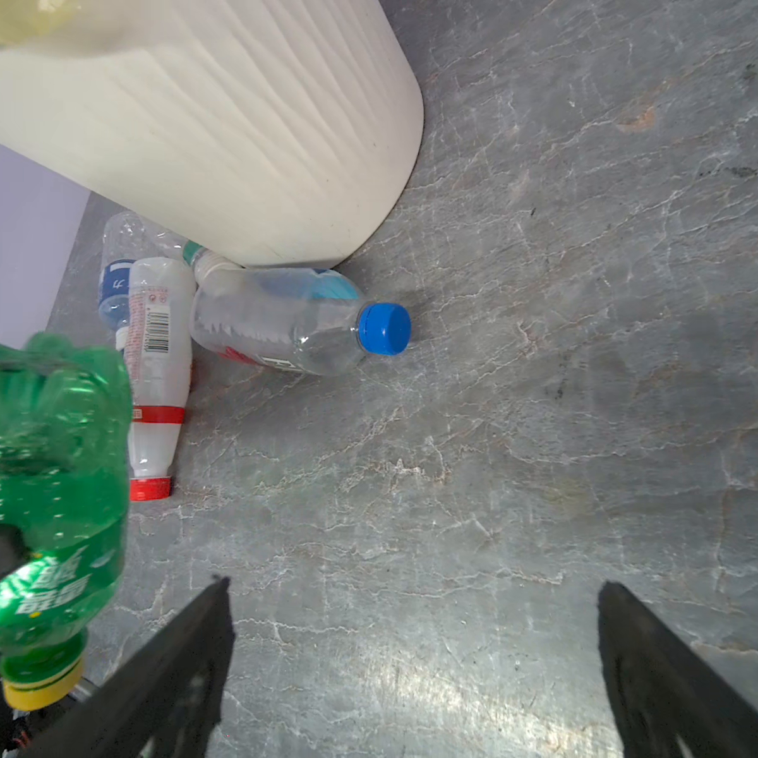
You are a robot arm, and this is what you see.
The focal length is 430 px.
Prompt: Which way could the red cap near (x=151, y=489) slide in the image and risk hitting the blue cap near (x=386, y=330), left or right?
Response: right

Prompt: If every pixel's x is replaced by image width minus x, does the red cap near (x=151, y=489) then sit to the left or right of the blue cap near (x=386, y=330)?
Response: right

